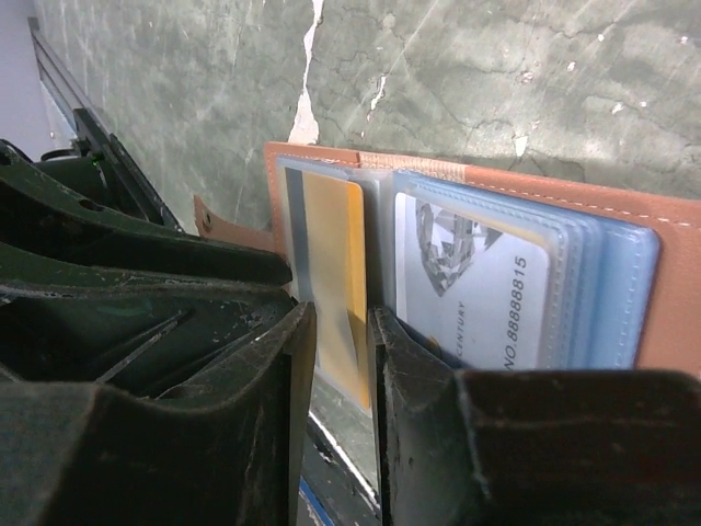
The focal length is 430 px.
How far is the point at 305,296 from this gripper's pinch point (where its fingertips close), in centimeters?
3.4

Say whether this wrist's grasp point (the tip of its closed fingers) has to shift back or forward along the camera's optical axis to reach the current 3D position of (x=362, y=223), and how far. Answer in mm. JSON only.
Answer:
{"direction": "back", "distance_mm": 19}

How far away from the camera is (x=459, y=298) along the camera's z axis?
0.106 metres

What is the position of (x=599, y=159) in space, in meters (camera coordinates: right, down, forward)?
(0.049, -0.020, 0.087)

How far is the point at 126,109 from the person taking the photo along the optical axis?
1.055 ft

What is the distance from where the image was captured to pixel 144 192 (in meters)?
0.334

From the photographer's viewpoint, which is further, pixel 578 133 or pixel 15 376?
pixel 15 376

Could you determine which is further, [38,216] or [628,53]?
[38,216]

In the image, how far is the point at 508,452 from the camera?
30mm

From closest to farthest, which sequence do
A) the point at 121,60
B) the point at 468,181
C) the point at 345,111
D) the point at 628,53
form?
the point at 628,53, the point at 468,181, the point at 345,111, the point at 121,60

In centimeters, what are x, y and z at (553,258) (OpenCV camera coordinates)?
(3.8, 0.0, 8.4)

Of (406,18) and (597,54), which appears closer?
(597,54)

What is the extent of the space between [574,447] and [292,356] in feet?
0.272

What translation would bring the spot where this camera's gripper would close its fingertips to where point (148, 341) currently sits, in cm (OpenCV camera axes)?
(-7.1, 1.2, 0.1)

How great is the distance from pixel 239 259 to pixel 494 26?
0.121 m

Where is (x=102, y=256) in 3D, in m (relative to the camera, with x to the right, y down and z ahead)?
(-0.098, -0.001, 0.163)

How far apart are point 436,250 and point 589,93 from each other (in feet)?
0.153

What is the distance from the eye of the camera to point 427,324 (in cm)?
11.8

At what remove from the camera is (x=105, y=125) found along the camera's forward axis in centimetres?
37.8

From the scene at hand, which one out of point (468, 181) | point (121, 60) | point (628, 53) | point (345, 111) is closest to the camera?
point (628, 53)

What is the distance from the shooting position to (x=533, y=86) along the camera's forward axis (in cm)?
9.3

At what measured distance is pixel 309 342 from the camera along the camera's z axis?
0.143 metres

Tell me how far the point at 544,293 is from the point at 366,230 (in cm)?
6.3

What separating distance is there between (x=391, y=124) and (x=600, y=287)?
0.240 ft

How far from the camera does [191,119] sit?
0.774ft

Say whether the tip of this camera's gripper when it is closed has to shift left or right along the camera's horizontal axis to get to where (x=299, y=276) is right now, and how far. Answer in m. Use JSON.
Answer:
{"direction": "left", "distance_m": 0.021}

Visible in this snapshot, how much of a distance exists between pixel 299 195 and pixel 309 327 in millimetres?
47
